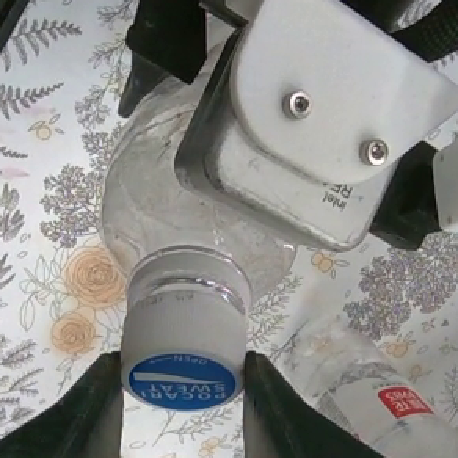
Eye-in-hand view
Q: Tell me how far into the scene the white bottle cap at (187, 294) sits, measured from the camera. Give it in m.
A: It's roughly 0.141 m from the lens.
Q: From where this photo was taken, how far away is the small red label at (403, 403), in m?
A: I'd estimate 0.334 m.
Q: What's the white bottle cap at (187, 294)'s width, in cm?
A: Around 2.8 cm, I'd say.
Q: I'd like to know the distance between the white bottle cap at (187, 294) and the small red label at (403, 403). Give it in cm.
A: The distance is about 23.3 cm.
